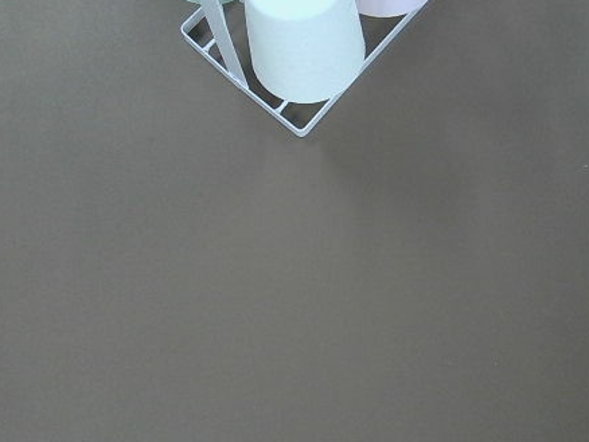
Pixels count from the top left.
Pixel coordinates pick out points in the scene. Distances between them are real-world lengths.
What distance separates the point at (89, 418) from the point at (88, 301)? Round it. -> 8 centimeters.
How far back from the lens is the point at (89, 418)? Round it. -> 46 centimeters.
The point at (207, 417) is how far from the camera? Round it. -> 45 centimeters.
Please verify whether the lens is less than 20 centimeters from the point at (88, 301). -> Nope.
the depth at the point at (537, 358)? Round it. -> 44 centimeters.
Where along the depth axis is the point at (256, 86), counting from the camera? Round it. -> 49 centimeters.
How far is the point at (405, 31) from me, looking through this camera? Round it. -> 49 centimeters.
